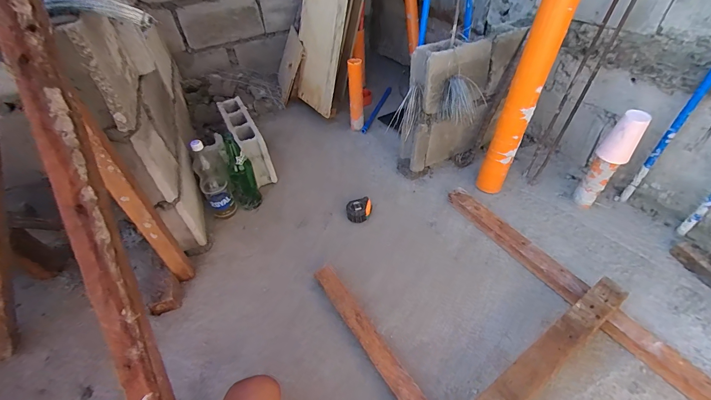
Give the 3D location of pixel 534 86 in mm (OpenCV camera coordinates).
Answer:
(505, -320, 917)

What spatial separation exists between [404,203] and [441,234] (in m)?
0.181

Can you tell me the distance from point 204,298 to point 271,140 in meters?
0.769

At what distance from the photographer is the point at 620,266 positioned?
0.906 meters

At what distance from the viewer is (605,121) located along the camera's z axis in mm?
1059

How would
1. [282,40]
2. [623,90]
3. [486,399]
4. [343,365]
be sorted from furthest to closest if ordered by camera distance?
[282,40]
[623,90]
[343,365]
[486,399]

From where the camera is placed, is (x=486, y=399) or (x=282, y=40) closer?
(x=486, y=399)

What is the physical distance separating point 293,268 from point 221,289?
21.4 cm

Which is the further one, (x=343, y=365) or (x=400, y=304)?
(x=400, y=304)

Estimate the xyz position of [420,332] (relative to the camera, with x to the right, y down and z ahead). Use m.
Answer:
(0.161, 0.330, 0.812)

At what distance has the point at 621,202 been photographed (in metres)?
1.061

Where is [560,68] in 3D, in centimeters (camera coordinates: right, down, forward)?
(71.4, -45.9, 113.4)

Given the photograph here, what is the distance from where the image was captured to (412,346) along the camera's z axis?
78.9 centimetres

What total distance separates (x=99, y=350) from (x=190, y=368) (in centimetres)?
25.8

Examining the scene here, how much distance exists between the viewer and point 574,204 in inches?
42.40

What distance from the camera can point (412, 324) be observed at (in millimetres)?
827

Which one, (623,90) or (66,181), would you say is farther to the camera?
(623,90)

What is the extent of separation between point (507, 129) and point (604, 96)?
351 mm

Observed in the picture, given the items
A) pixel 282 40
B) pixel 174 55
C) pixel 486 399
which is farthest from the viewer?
pixel 282 40

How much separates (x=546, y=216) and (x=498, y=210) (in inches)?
5.80

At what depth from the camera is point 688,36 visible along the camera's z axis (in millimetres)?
820

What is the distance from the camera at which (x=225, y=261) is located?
1.016m

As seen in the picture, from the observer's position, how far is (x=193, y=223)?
3.126ft
